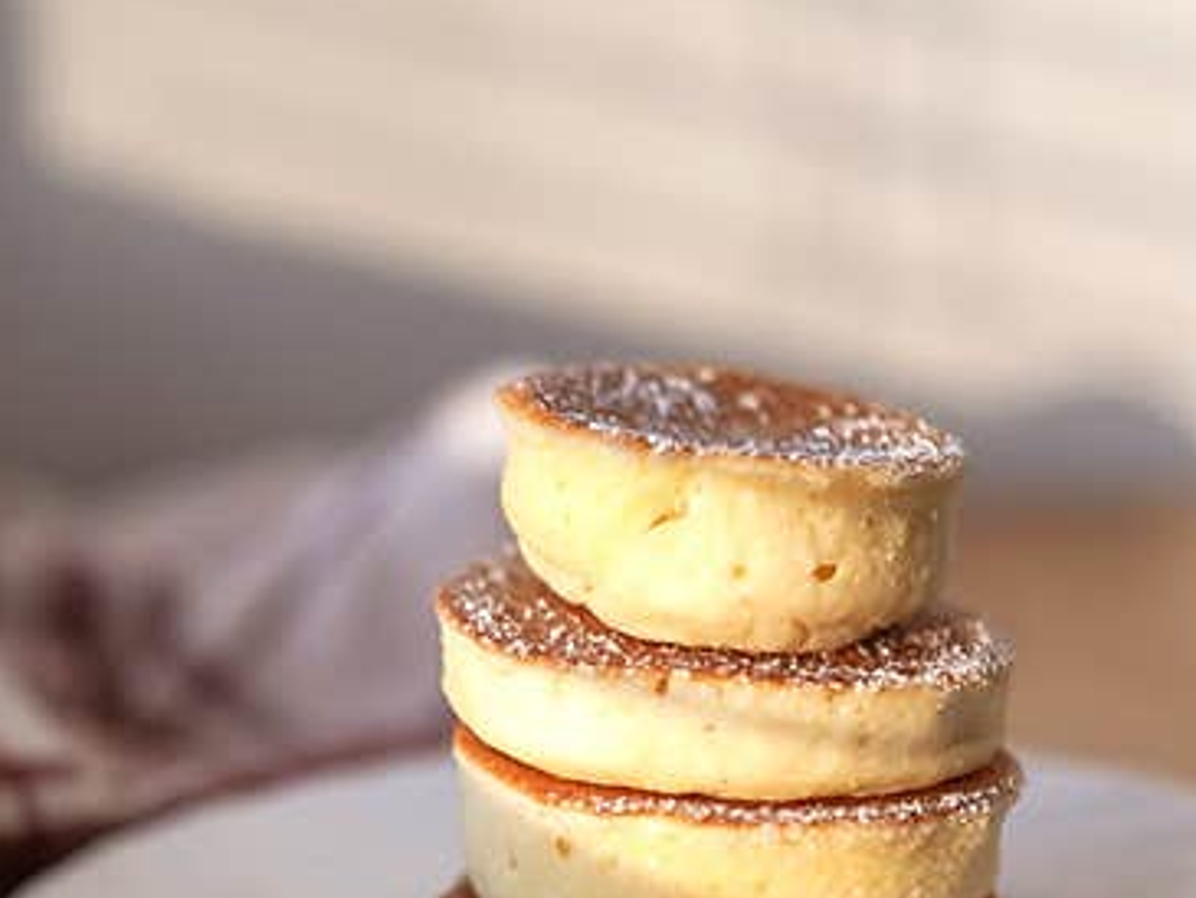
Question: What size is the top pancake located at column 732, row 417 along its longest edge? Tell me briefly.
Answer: Along its longest axis, the top pancake located at column 732, row 417 measures 6.4 centimetres.

